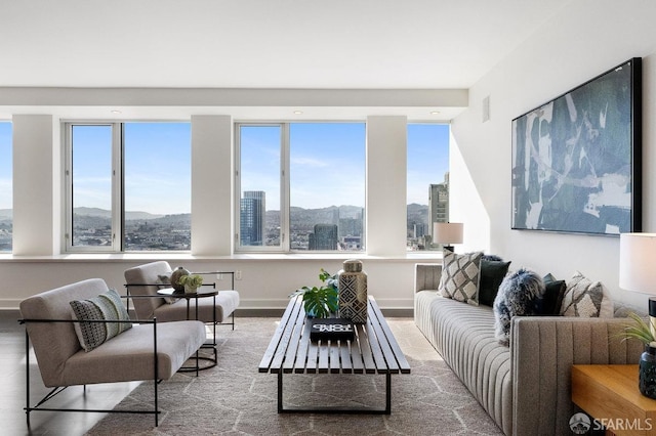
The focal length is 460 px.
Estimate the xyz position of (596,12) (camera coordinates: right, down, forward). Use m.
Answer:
(1.77, -1.36, 3.03)

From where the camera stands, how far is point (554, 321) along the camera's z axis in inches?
90.3

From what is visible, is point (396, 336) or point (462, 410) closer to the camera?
point (462, 410)

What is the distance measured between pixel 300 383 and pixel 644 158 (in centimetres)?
265

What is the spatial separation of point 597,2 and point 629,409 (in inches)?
101

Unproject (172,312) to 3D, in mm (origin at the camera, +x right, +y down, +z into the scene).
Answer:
(-1389, 848, 4098)

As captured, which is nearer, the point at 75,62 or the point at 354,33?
the point at 354,33

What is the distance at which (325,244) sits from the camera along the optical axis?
6.54 metres

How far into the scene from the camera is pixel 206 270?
584cm

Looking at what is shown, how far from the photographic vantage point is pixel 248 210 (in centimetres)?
647

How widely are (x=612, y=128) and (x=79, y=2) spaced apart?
148 inches

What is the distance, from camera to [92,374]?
105 inches

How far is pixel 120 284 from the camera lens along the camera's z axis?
19.2ft

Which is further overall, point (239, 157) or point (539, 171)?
point (239, 157)

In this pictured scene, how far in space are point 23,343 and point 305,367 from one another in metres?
3.48

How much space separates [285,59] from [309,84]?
88cm

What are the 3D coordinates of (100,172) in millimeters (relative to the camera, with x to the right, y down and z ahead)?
(-3208, -645, 6473)

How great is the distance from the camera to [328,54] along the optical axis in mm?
4469

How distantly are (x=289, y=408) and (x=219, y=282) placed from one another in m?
3.27

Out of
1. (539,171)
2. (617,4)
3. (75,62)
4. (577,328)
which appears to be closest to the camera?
(577,328)

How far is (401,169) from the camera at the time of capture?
6152 millimetres

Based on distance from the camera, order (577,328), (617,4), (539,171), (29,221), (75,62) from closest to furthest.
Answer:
(577,328) < (617,4) < (539,171) < (75,62) < (29,221)

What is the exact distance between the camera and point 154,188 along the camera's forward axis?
649 centimetres
